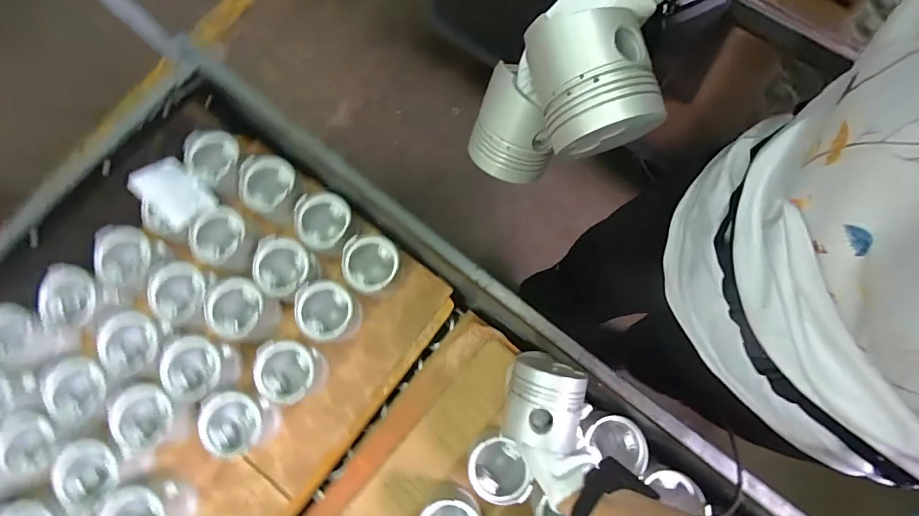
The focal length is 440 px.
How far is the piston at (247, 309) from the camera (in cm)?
67.3
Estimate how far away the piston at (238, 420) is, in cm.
64.3
